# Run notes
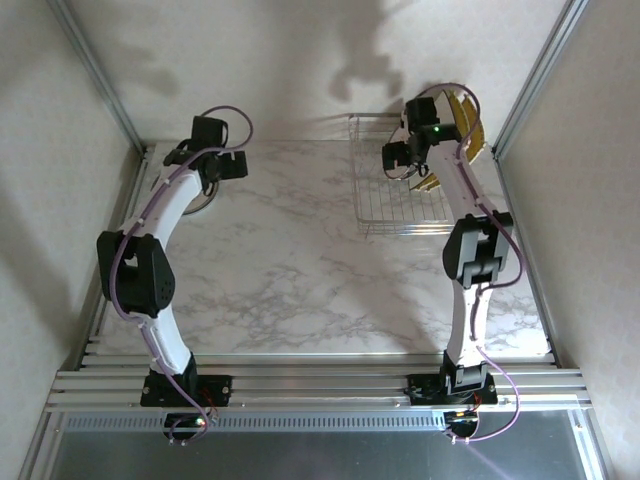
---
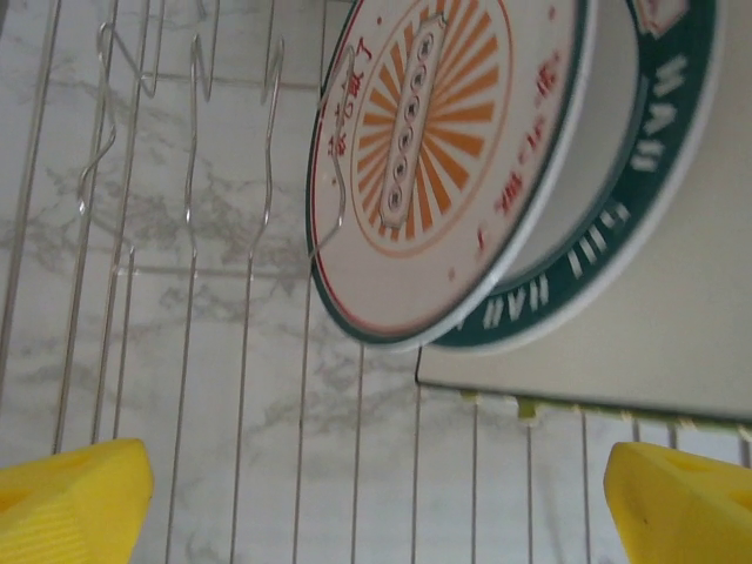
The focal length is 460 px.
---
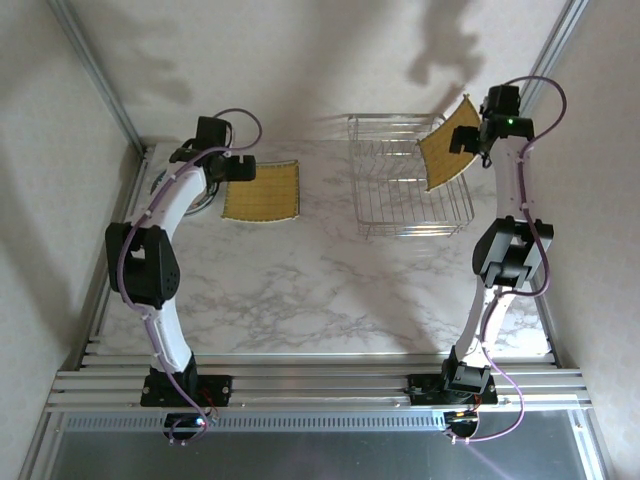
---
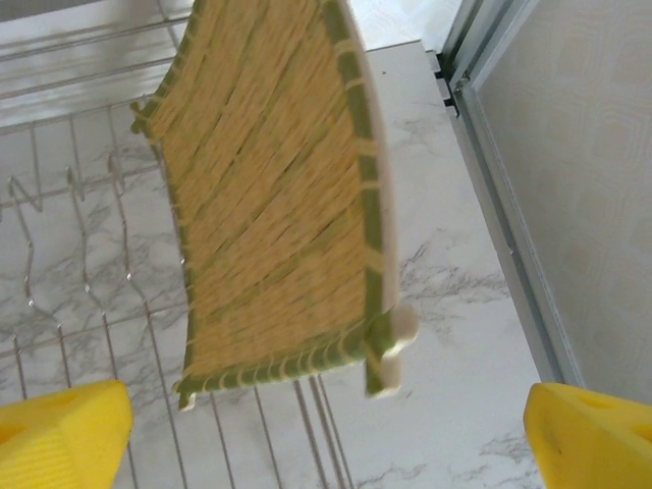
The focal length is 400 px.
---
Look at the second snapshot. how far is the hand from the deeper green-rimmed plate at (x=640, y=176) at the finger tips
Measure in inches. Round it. 4 in from the fingertips.
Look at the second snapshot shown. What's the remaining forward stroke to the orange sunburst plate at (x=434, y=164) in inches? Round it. Something like 4 in.
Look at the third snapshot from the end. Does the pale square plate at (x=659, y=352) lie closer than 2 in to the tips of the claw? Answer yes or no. No.
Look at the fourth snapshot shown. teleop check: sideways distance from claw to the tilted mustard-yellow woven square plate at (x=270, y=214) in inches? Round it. Roughly 1 in to the left for the tilted mustard-yellow woven square plate at (x=270, y=214).
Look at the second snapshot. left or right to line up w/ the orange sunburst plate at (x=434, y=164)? Should be right.
